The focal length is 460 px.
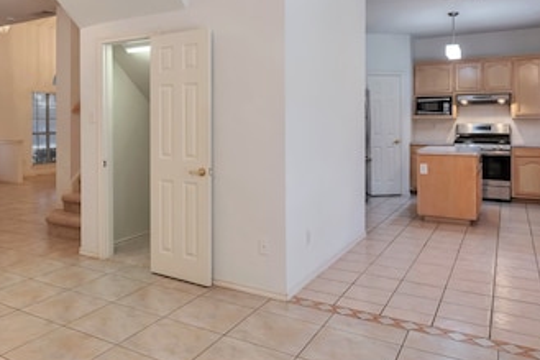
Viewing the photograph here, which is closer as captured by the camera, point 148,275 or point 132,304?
point 132,304

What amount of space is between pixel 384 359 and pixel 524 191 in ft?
20.5

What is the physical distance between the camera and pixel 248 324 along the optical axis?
324cm

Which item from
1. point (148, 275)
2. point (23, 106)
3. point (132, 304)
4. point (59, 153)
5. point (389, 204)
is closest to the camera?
point (132, 304)

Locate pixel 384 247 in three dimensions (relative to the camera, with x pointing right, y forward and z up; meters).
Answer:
(1.15, 5.31, -0.68)

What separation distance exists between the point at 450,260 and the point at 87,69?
4.02 metres

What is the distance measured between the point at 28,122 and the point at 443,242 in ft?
28.9

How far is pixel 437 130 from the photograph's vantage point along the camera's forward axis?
904cm

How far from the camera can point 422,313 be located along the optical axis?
3633 mm

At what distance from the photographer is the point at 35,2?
525 centimetres

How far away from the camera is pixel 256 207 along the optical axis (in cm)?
373

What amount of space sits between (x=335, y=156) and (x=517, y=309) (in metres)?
1.81

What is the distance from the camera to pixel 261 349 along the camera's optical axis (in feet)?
9.60

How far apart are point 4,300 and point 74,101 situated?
335cm

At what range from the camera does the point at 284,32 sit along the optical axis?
3467 mm

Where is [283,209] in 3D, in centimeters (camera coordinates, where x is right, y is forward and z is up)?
(7, 364, -21)

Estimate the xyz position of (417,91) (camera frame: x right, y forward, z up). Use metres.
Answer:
(2.58, 8.89, 1.65)

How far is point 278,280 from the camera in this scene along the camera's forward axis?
3712 millimetres

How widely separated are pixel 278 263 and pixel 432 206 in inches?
139

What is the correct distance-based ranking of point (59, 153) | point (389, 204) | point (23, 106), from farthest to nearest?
point (23, 106) > point (389, 204) > point (59, 153)

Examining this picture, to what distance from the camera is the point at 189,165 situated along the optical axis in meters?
3.84

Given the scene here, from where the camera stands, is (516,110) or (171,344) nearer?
(171,344)

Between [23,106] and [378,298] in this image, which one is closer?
[378,298]
